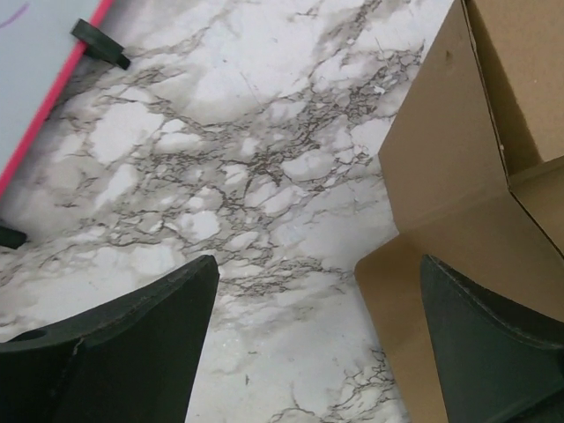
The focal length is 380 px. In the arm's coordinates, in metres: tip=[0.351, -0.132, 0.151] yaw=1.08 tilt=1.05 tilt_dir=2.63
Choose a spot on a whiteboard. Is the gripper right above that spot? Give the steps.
Whiteboard: at (19, 48)
Going straight down, the gripper lands at: (319, 274)
Gap right in the image: about -0.198 m
Gap up in the image: about 0.146 m
Image right, in the arm's axes = (cos(yaw), sin(yaw)) = (cos(1.08), sin(1.08)) = (0.471, 0.882)
Image up, in the arm's axes = (-sin(yaw), cos(yaw)) = (-0.882, 0.471)
Move = gap right * image right + gap up * image up = -0.198 * (0.471, 0.882) + 0.146 * (-0.882, 0.471) = (-0.222, -0.106) m
New position = tip + move = (0.351, -0.132) + (-0.222, -0.106) = (0.129, -0.238) m
Length of the move = sqrt((-0.222)^2 + (-0.106)^2) = 0.246 m
Lined up (within 0.02 m)? 0.246 >= 0.02, so no
